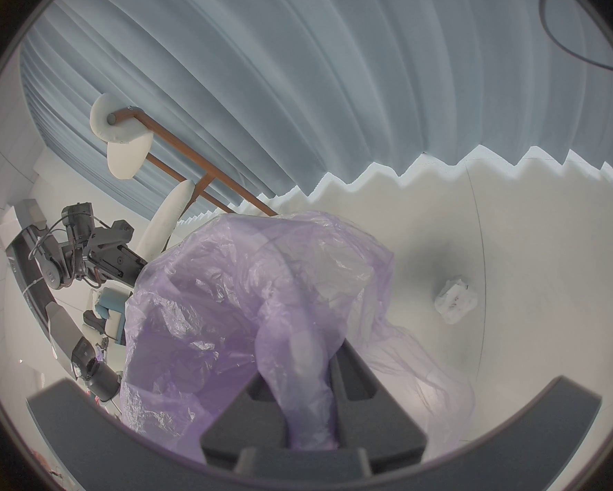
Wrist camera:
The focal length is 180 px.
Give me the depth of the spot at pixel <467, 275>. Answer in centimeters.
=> That's 33.9 centimeters.
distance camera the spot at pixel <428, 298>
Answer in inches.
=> It's roughly 14.8 inches from the lens.
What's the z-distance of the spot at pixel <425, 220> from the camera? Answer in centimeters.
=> 46.0 centimeters.
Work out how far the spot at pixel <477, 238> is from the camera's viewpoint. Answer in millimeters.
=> Depth: 352 millimeters.
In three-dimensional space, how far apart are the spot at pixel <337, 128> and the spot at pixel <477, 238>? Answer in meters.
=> The distance is about 0.527 meters.
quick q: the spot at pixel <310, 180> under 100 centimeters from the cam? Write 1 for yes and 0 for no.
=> 1
